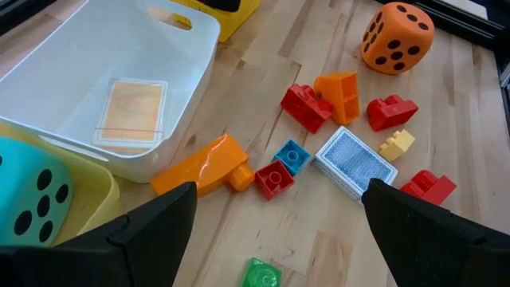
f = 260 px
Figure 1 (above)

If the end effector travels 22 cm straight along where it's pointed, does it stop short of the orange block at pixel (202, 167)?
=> Nope.
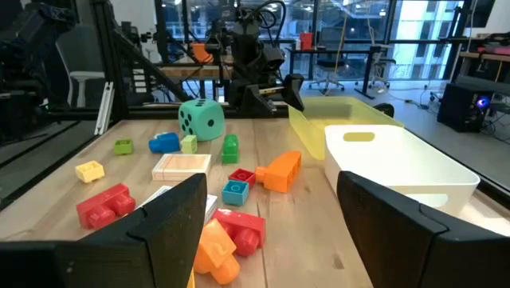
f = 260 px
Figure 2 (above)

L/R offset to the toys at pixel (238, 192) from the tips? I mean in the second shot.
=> 3.3 cm to the left.
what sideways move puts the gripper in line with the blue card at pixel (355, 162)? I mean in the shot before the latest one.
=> 11.0 cm to the right.
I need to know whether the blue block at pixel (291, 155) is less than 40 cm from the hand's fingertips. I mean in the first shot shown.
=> Yep.
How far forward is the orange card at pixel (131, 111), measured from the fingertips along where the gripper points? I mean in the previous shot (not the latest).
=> ~18.0 cm.
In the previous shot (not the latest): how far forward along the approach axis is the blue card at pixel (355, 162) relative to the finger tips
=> ~19.4 cm.
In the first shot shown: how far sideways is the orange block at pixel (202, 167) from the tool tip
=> 6.6 cm to the left.
